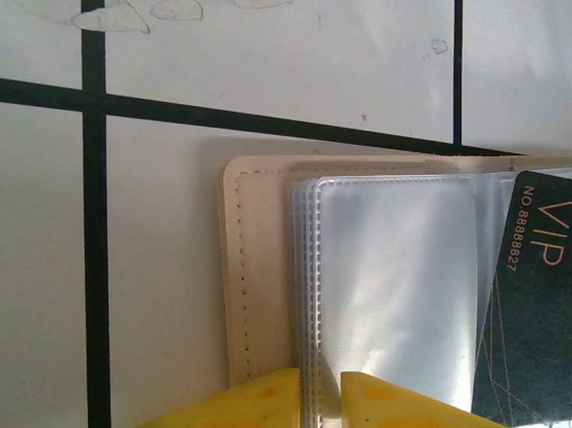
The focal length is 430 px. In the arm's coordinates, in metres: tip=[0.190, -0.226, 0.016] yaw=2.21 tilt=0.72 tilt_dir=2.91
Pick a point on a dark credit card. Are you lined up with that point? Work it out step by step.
Dark credit card: at (558, 379)
Going straight down, the gripper lands at: (315, 389)
Offset right in the picture ≈ 0.074 m
Offset up in the picture ≈ -0.008 m (as if seen from straight overhead; perspective puts the point's pixel above the landing spot)
Picture right, in the arm's axes = (cos(yaw), sin(yaw)) = (cos(2.21), sin(2.21)) = (-0.597, 0.803)
Picture up, in the arm's axes = (-sin(yaw), cos(yaw)) = (-0.803, -0.597)
Move = offset right × picture right + offset up × picture up = 0.074 × (-0.597, 0.803) + (-0.008) × (-0.803, -0.597) = (-0.038, 0.064) m
Goal = tip + move = (0.190, -0.226) + (-0.038, 0.064) = (0.152, -0.162) m
Length of the move = √((-0.038)² + 0.064²) = 0.074 m
Lined up (within 0.02 m)? 0.074 ≥ 0.02, so no
